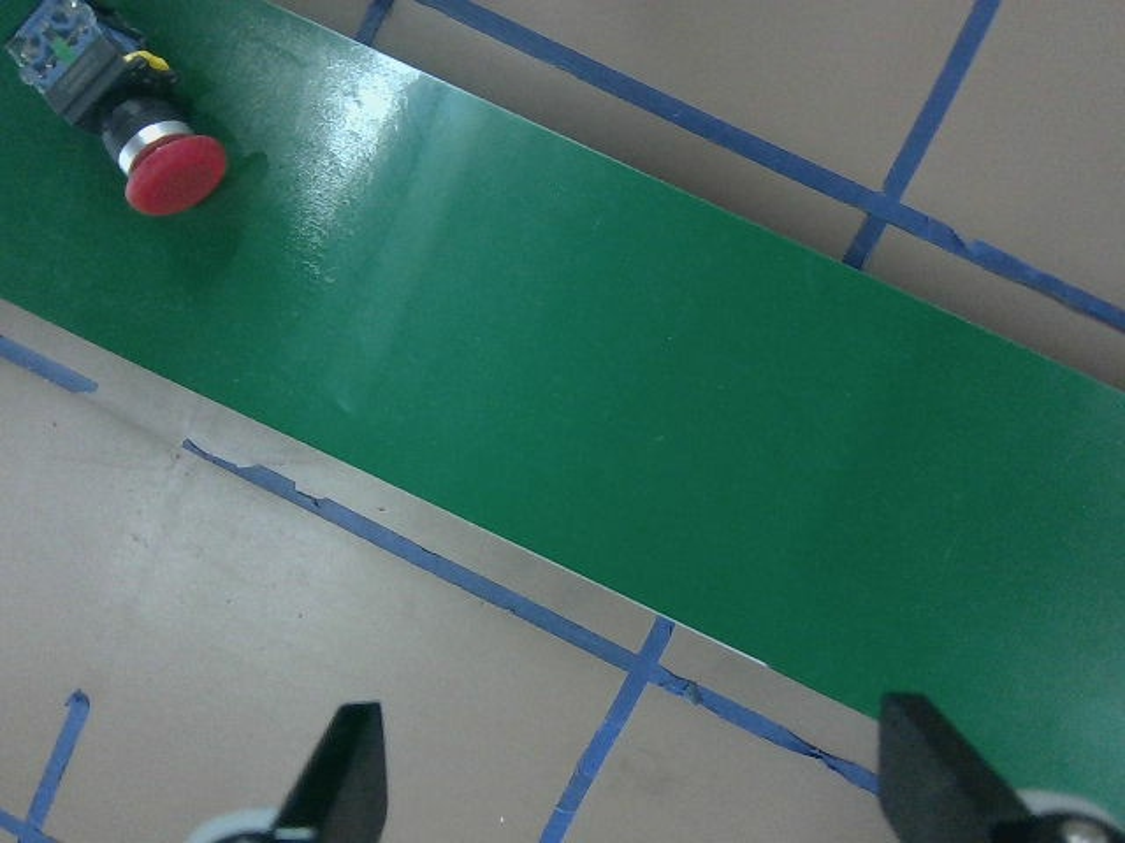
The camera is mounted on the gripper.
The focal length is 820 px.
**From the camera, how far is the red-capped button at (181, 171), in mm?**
298 mm

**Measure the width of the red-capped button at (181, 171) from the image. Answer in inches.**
1.5 in

